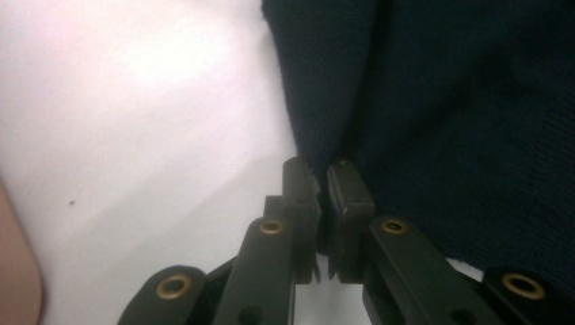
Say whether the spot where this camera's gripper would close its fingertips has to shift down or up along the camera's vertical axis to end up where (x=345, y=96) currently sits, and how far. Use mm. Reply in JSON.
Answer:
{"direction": "up", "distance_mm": 38}

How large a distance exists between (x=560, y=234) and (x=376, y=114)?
0.305 ft

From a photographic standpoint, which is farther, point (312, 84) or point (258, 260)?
point (312, 84)

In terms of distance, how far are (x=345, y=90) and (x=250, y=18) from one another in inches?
3.30

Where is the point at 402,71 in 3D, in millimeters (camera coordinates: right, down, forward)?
(63, -51, 163)

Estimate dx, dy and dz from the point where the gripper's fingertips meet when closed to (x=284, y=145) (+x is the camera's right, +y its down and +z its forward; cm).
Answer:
(-1.2, -1.6, 3.9)

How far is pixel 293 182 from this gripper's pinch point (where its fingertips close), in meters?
0.026

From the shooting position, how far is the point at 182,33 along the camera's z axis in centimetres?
17.1

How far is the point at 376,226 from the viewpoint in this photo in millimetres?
70

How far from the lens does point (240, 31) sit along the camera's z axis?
0.174 meters

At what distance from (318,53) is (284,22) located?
31mm

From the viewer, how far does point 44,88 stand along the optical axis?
0.152m

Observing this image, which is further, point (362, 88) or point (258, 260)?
point (362, 88)

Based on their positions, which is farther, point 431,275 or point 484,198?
point 484,198

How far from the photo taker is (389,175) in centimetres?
14.1

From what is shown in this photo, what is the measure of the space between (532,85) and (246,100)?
0.156 m

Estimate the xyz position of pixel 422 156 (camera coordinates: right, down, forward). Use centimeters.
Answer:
(6.9, -0.3, 15.0)

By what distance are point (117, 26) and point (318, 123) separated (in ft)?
0.444

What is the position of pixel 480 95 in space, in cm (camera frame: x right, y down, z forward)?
(10.9, -3.8, 16.5)

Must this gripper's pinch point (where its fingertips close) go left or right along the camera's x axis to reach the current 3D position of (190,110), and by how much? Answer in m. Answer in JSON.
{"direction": "left", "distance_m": 0.061}

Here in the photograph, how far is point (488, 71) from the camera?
0.166 meters

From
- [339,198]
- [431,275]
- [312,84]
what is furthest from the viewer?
[312,84]

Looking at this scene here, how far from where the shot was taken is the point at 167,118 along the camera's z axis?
152 millimetres

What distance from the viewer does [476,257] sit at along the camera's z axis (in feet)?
0.410

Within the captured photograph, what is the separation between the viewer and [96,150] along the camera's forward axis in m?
0.143

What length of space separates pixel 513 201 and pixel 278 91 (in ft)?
0.418

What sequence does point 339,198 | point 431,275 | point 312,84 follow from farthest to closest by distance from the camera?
point 312,84, point 339,198, point 431,275
